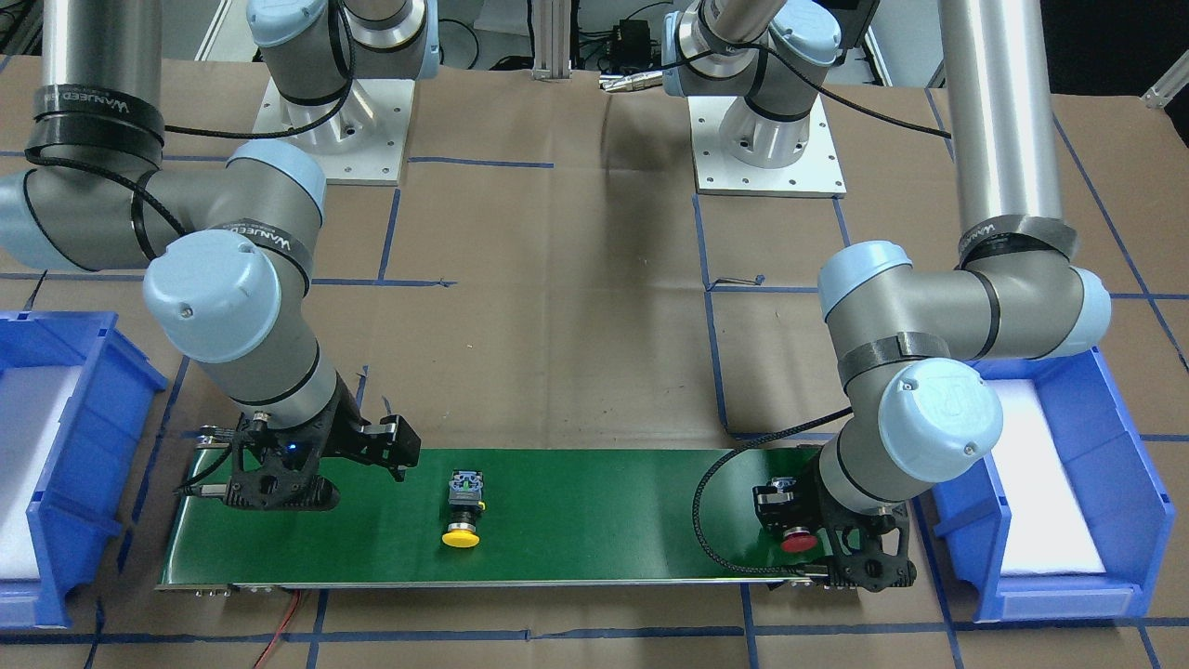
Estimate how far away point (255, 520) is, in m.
0.716
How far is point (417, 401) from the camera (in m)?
0.871
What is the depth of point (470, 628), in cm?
73.7
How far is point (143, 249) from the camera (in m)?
0.478
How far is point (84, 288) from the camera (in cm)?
93.3
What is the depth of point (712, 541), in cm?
73.3
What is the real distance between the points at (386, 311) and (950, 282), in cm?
72.4
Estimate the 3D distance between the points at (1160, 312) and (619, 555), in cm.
94.0
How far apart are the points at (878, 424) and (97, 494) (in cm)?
84.1
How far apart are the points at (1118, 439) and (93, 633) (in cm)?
118.9
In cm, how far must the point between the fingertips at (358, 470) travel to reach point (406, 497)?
8.6
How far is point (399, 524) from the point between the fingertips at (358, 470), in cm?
9.0
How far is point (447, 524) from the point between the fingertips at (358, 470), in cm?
11.7
